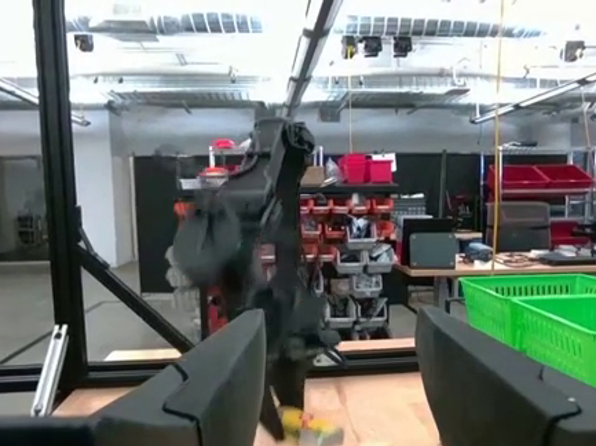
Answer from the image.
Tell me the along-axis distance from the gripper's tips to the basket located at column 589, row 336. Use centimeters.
Close to 16.9 centimeters.

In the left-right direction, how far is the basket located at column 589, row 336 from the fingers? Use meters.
About 0.191 meters right.

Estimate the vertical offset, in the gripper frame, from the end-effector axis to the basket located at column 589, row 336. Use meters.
Move 0.108 meters down.

